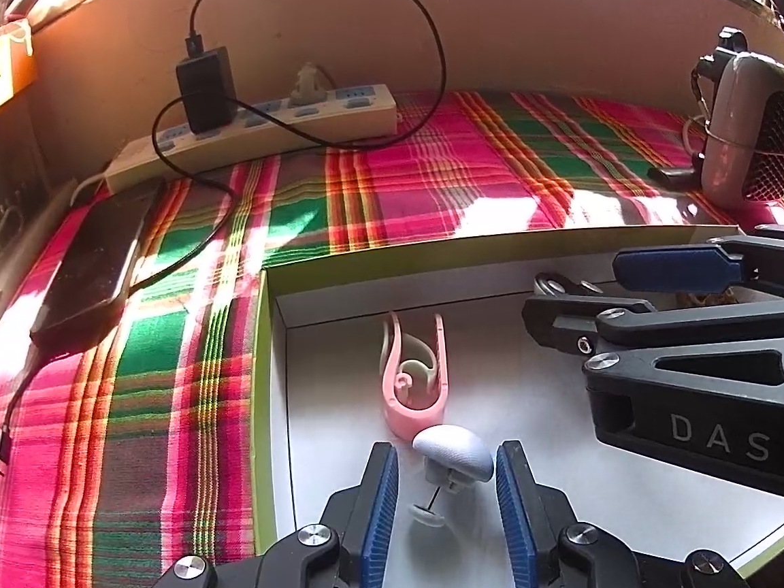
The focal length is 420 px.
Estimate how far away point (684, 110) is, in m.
0.44
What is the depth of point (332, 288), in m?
0.16
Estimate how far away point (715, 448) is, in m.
0.06
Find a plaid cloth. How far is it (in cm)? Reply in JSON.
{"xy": [129, 463], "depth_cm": 12.8}
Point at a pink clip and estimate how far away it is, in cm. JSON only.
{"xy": [412, 408], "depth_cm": 13.5}
